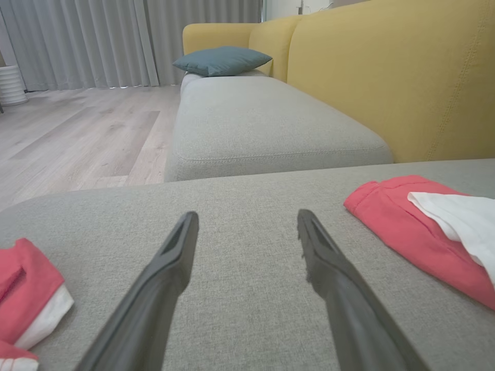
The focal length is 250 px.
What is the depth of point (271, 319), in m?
0.18
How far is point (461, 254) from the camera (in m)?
0.20
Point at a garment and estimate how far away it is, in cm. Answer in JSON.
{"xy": [455, 246], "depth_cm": 20.5}
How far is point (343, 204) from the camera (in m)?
0.31
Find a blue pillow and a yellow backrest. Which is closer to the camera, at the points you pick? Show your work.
Blue pillow: at (221, 58), depth ~ 151.1 cm
Yellow backrest: at (431, 77), depth ~ 54.0 cm
Comparison: 54.0 < 151.1
Closer: yellow backrest
